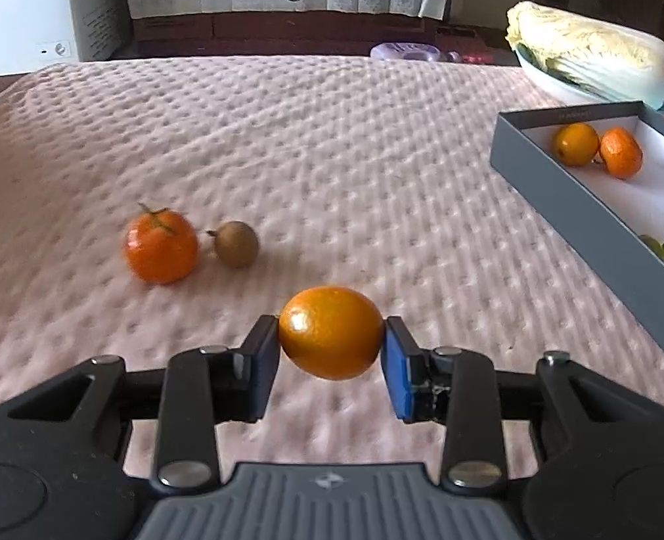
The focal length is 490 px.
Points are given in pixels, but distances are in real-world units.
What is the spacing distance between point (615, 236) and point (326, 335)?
184mm

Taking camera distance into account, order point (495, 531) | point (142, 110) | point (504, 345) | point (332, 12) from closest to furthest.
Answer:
point (495, 531), point (504, 345), point (142, 110), point (332, 12)

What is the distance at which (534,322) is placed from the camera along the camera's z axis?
0.235m

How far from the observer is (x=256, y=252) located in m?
0.256

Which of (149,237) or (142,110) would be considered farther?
(142,110)

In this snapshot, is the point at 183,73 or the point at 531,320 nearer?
the point at 531,320

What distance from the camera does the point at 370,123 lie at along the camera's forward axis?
38.3cm

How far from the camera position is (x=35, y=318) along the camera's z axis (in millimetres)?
222

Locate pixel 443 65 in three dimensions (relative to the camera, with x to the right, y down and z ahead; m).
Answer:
(0.121, -0.217, 0.484)

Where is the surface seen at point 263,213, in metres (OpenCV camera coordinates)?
(-0.041, -0.034, 0.293)

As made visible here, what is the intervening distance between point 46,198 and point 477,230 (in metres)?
0.286

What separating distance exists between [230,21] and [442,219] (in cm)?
161.2

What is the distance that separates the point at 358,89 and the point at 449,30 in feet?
5.517

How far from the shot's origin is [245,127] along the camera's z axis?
0.371 metres

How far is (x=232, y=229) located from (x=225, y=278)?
0.086ft

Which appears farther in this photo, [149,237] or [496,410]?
[149,237]

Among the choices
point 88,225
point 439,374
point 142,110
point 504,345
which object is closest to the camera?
point 439,374

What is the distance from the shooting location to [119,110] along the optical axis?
391 mm

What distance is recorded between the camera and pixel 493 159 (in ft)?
1.105

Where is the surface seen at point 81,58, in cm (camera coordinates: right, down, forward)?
(-90.1, -72.8, 146.1)

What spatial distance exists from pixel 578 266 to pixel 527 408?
0.203m

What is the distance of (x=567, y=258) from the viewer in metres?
0.271

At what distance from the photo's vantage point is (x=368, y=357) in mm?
146
